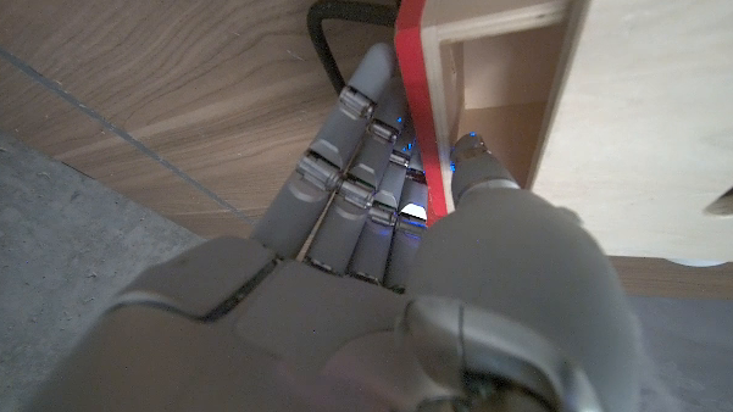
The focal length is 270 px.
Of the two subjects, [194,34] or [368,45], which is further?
[194,34]

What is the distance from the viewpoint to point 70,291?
47.8 cm

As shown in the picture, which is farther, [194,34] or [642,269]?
[642,269]

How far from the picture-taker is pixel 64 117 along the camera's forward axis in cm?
36.2

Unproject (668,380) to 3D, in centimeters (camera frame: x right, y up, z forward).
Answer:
(46.3, -24.8, 38.5)

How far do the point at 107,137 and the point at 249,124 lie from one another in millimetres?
232

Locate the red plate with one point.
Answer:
[422,96]

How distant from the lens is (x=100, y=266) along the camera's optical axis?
1.687 feet

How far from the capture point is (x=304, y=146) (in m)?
0.309

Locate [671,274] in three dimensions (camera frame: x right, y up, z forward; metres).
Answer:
(0.448, -0.094, 0.373)

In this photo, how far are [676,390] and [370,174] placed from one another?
1.955 feet

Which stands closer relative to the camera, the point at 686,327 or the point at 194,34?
the point at 194,34

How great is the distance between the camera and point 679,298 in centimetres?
42.4

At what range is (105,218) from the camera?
52.4cm

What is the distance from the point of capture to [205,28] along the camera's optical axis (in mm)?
218

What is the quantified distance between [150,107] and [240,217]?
24.2 cm

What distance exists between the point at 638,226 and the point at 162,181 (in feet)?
1.870

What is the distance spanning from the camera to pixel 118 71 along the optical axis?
275mm
